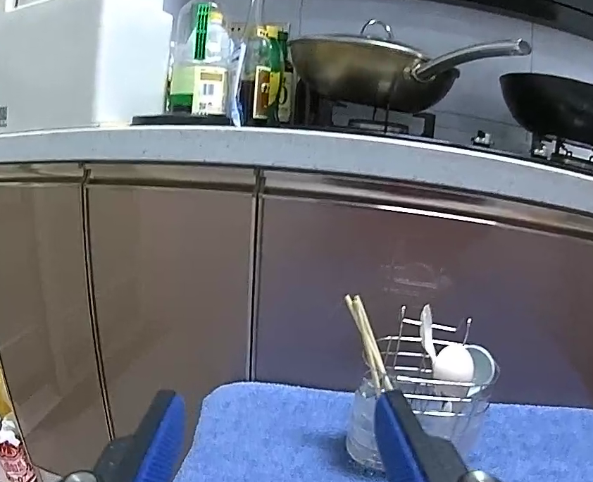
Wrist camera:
| 3D dist the metal holder at [456, 410] to the blue towel at [286, 445] | 0.198 m |
| depth reading for the blue towel at [286, 445] | 0.461 m |
| viewer distance to the metal holder at [456, 410] | 0.390 m |
| 3D distance between point [88, 113] and point [233, 346] | 0.386 m |
| point [174, 366] camera range | 0.610 m |
| range point [8, 56] to point [174, 366] | 0.567 m |
| estimated depth of point [409, 224] | 0.508 m |
